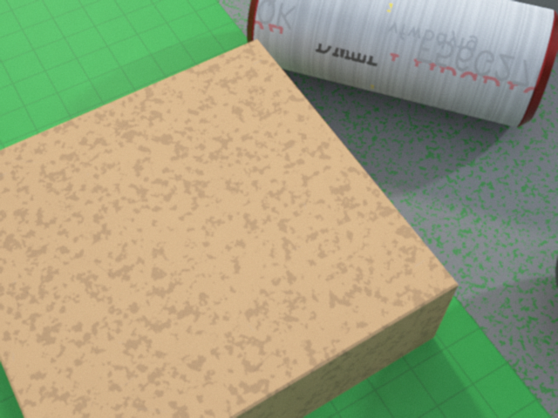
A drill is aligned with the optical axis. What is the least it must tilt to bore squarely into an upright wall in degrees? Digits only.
58
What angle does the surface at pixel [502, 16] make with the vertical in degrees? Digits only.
87
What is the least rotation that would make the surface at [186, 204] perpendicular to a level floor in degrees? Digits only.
90
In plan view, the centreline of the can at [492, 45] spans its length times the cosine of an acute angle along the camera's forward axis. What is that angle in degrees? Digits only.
71
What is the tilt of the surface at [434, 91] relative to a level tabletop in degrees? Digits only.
89
